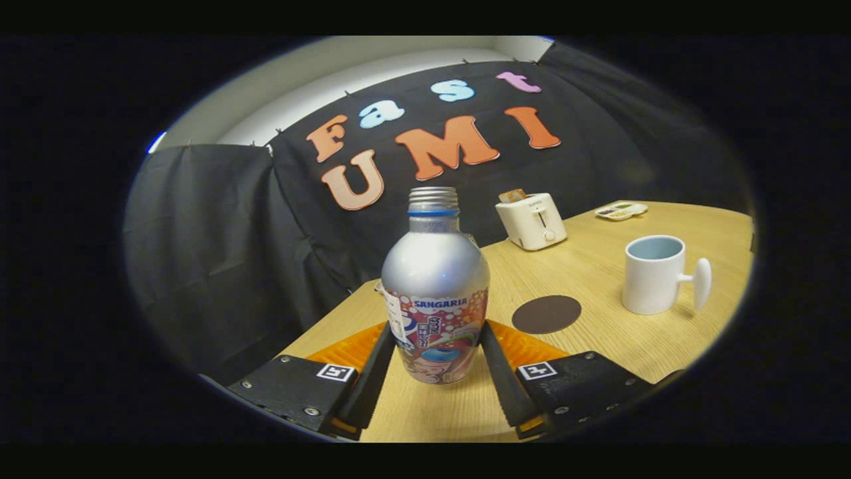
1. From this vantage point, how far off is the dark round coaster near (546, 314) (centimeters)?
Approximately 22.1 cm.
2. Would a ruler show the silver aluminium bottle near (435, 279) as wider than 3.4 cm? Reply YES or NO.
YES.
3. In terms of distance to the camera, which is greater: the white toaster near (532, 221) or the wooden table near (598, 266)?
The white toaster.
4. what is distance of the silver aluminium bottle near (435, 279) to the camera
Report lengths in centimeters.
Approximately 10.2 cm.
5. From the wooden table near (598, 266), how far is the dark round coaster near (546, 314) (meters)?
Approximately 0.141 m.
